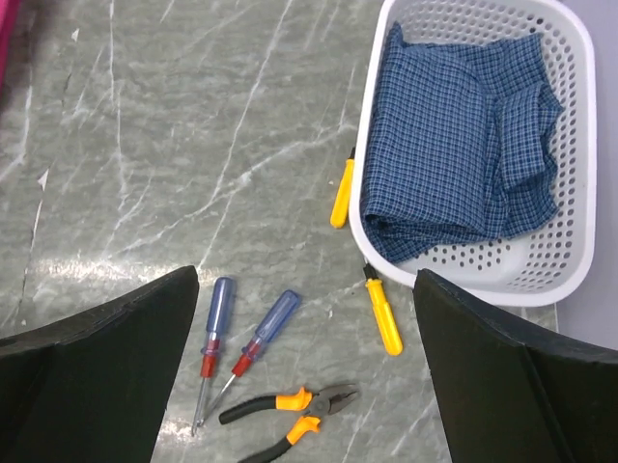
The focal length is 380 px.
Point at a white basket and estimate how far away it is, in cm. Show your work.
Location: (533, 270)
Edges: (356, 153), (595, 153)
Apparent size = 595 - 356 = 239 px
Actual size ≈ 24.9 cm
Depth = focal length × actual size / apparent size = 380 × 24.9 / 239 = 39.6 cm
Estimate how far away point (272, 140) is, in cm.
46.3
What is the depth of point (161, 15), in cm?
49.4
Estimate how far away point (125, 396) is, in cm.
9.5
